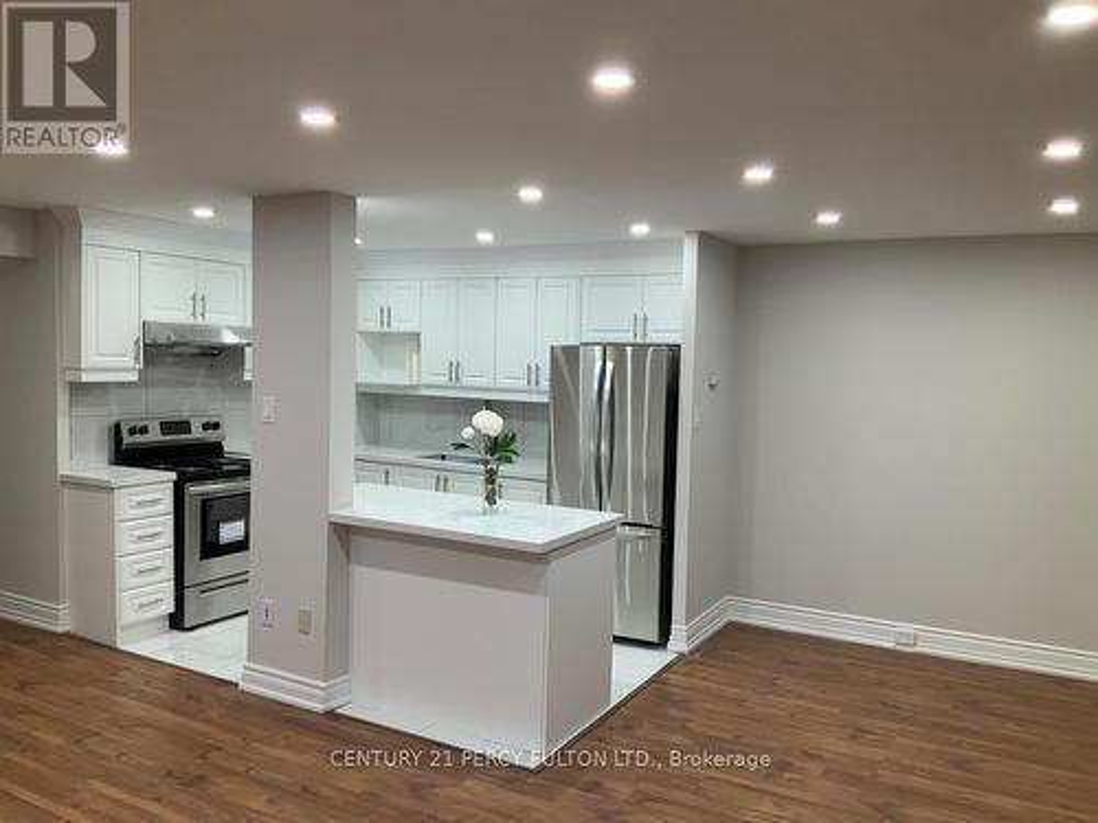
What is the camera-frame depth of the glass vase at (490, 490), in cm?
414.5
